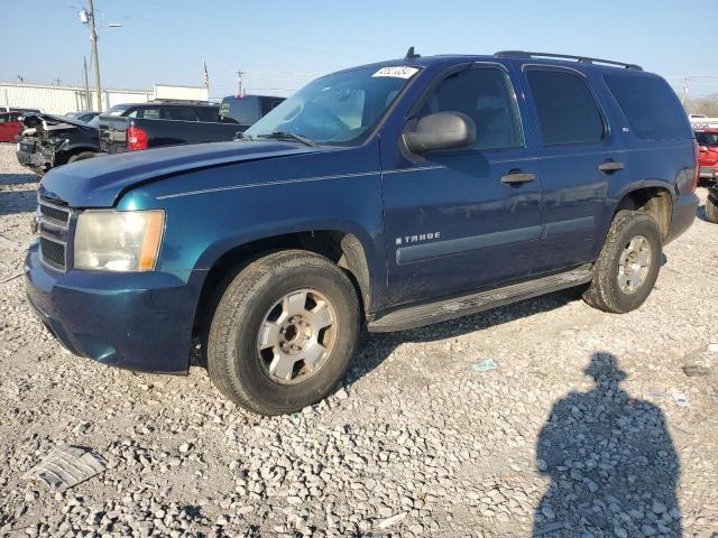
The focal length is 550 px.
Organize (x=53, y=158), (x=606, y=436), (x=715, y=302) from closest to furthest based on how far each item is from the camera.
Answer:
(x=606, y=436) → (x=715, y=302) → (x=53, y=158)

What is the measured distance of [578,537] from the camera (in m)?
2.17

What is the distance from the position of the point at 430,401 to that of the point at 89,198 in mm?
2113

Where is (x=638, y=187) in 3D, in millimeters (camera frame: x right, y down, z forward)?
(2285, -664, 4473)

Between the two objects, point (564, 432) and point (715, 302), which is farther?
point (715, 302)

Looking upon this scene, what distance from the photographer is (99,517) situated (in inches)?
87.5

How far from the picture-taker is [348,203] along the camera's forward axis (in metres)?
2.93

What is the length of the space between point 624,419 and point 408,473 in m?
1.35

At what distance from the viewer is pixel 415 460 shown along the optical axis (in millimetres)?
2658

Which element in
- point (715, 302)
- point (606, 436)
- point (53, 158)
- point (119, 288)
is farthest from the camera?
point (53, 158)

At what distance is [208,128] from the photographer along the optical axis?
944 centimetres

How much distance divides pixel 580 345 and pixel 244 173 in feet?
9.20

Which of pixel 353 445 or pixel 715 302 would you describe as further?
pixel 715 302

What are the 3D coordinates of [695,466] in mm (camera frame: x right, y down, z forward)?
(1619, 954, 2641)

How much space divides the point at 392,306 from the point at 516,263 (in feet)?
3.46

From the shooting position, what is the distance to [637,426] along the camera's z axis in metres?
3.00

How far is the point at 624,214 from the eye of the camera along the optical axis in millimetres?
4543

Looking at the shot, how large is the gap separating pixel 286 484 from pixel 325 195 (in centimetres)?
142

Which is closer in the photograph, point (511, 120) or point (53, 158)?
point (511, 120)

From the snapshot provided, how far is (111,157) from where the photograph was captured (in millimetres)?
3209

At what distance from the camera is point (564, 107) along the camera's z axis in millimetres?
4094

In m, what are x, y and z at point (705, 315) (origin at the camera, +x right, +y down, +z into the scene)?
(3.02, 0.41, 4.78)

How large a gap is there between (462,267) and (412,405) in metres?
0.93
